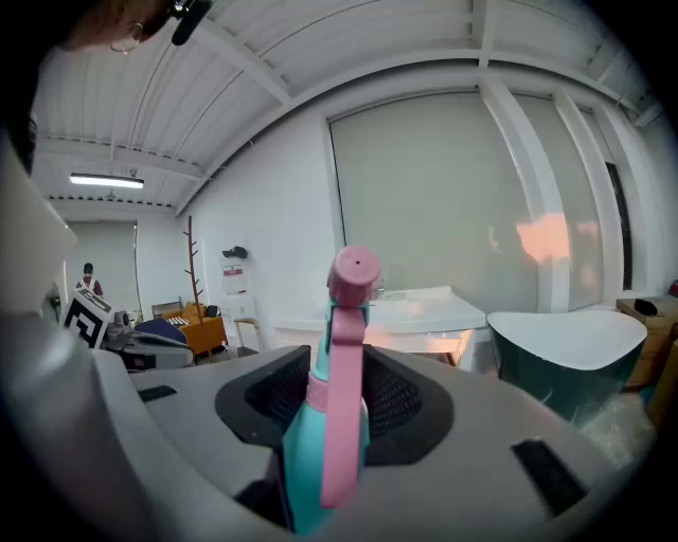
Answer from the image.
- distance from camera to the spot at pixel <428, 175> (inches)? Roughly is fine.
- About 41 inches from the camera.
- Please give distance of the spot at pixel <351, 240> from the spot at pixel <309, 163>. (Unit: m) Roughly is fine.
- Roughly 0.80 metres.
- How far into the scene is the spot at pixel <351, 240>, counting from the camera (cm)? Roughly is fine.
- Close to 132 centimetres.
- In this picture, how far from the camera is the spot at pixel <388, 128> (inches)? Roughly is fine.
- About 45 inches.
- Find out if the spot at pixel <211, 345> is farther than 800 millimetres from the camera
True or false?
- true
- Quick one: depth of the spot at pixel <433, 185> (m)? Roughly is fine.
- That's 1.03 metres.
